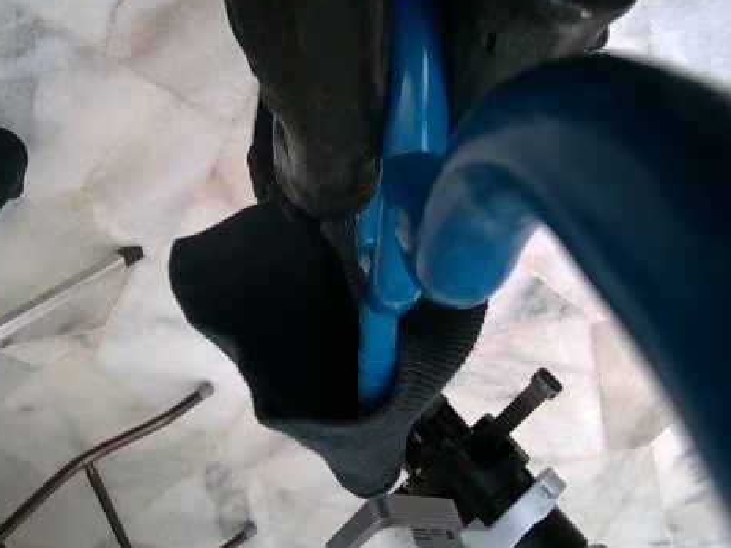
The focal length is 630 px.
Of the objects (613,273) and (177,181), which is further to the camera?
(177,181)

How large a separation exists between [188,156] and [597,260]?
913 millimetres

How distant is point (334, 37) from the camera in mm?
59

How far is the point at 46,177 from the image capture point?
2.973 ft

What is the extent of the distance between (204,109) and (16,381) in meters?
0.629

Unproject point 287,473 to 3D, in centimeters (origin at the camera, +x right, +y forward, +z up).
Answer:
(-15.6, 126.2, -39.7)

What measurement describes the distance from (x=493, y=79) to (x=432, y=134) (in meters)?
0.010

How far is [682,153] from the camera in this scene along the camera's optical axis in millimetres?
46

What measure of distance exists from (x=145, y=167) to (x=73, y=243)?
0.182 meters

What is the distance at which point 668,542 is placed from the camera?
1.466m

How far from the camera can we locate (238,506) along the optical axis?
1308 millimetres

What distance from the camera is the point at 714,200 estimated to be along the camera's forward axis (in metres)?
0.045

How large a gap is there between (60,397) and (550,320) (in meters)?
0.889

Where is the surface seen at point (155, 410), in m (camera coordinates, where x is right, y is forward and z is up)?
(-0.388, 1.155, -0.250)

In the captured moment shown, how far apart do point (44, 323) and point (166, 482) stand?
42.4cm

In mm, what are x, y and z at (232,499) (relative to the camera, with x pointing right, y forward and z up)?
(-273, 1295, -463)

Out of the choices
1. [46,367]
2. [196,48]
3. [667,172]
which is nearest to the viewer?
[667,172]

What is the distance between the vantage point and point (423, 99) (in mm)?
69

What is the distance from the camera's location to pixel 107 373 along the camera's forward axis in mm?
1105

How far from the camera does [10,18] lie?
791 millimetres

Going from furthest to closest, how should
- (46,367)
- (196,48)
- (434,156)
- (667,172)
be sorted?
(46,367) > (196,48) > (434,156) > (667,172)

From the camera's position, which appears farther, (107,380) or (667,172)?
(107,380)

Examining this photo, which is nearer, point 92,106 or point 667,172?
point 667,172
